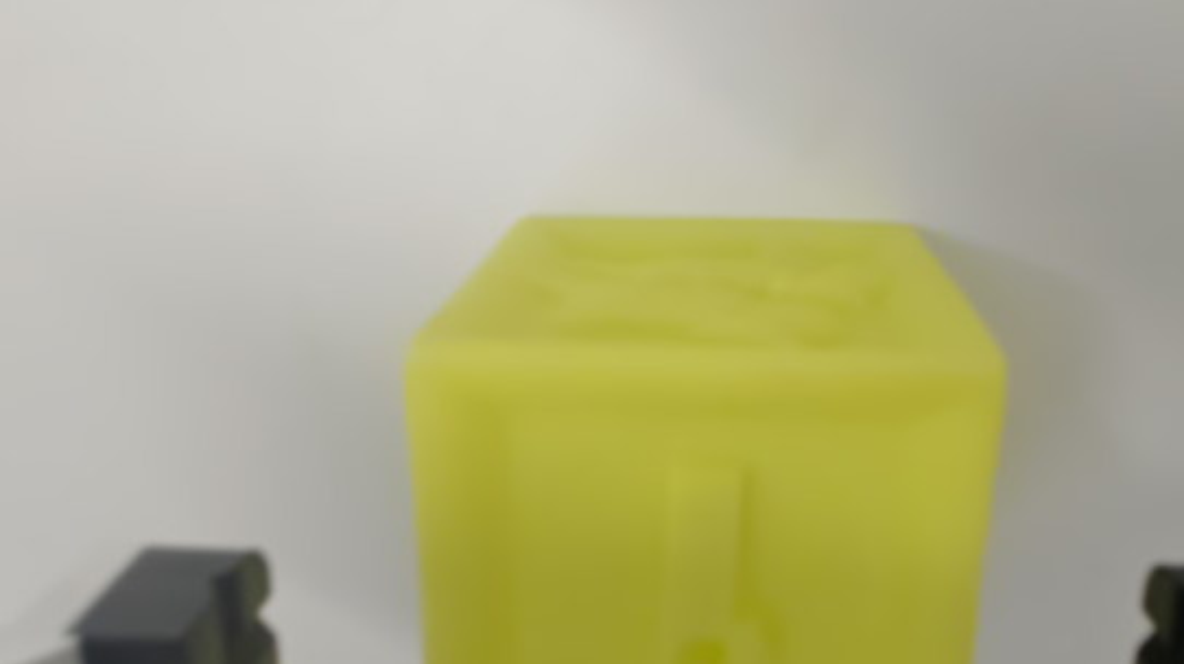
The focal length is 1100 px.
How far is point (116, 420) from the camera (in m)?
0.16
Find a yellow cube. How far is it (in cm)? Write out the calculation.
Pixel: (706, 440)
Opposite edges: (418, 517), (986, 517)
Size in the image = 986 - 418 = 568 px
True size ≈ 5.4 cm
Distance from the camera = focal length * true size / size in the image = 1100 * 5.4 / 568 = 10.5 cm
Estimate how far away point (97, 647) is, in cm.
8.6
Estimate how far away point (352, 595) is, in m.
0.16
